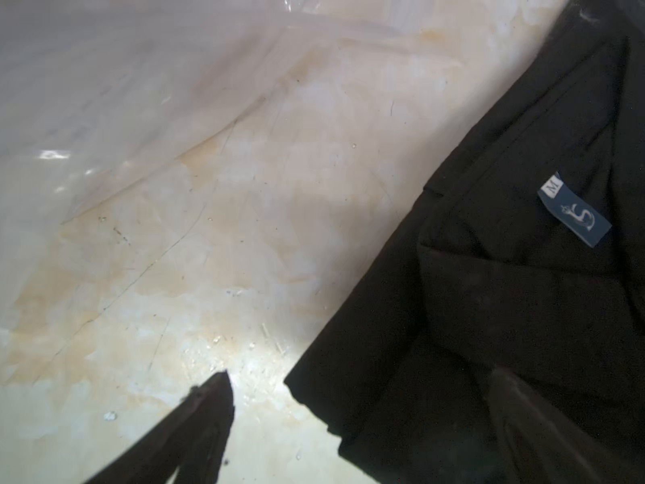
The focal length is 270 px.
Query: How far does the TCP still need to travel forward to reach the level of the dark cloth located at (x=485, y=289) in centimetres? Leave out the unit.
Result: 3.9
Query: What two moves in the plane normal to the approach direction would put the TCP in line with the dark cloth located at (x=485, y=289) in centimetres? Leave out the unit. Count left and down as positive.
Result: -5.8, -1.3
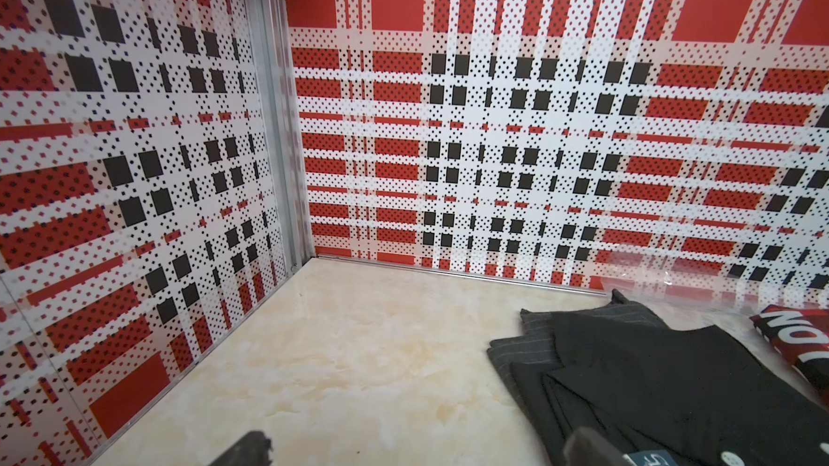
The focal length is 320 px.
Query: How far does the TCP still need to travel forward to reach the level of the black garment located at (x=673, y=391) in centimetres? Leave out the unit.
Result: 13.3
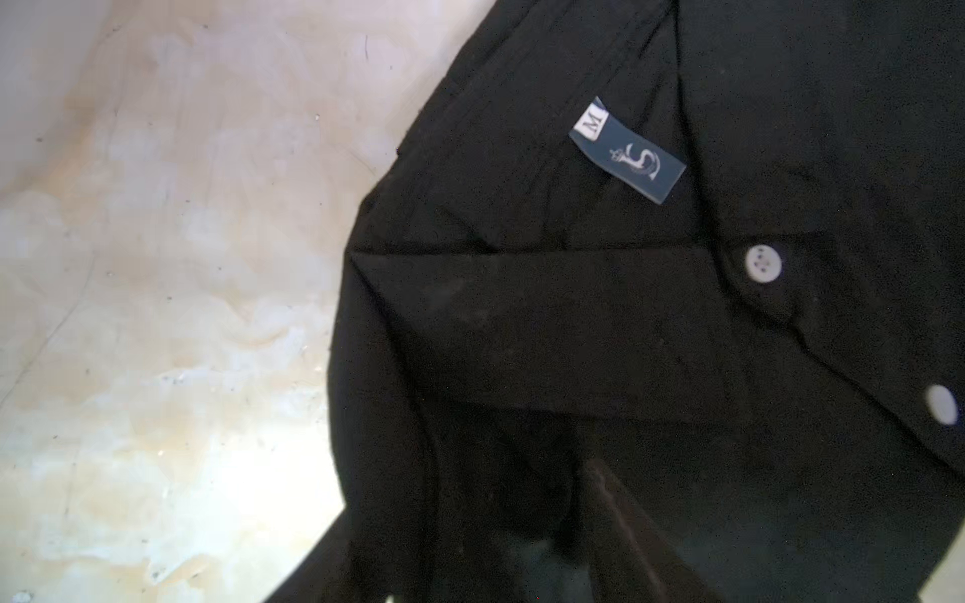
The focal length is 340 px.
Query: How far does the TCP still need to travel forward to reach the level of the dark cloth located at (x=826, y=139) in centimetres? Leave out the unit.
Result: 7.1
